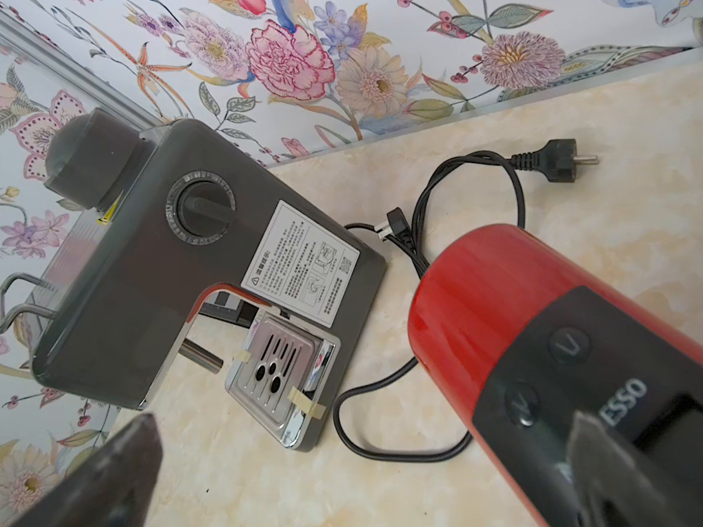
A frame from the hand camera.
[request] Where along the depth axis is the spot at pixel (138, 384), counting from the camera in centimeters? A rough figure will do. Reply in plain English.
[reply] Estimated at 33 cm.
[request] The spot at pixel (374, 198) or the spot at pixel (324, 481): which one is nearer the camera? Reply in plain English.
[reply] The spot at pixel (324, 481) is the nearer one.
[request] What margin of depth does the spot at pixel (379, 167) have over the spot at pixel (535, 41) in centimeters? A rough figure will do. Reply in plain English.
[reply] 18 cm.
